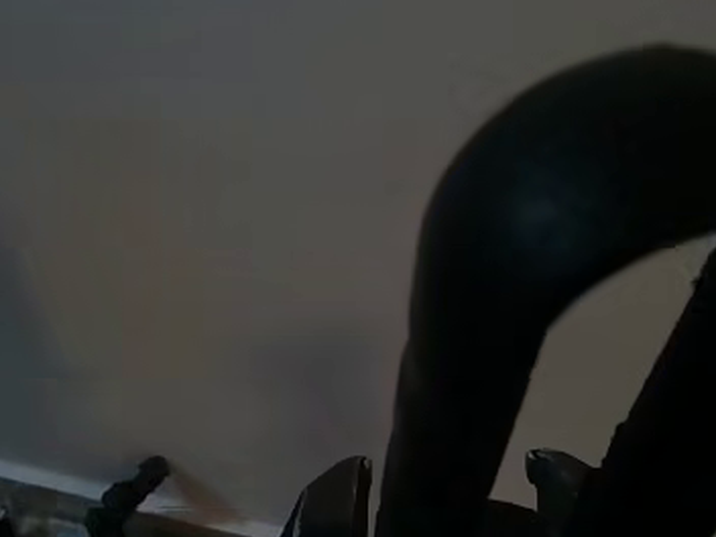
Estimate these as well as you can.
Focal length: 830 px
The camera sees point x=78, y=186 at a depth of 38.9 cm.
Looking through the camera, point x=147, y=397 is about 53.6 cm away.
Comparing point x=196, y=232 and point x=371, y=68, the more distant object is point x=196, y=232.
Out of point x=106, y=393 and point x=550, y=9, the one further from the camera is point x=106, y=393.
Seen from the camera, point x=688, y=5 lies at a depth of 24.0 cm.
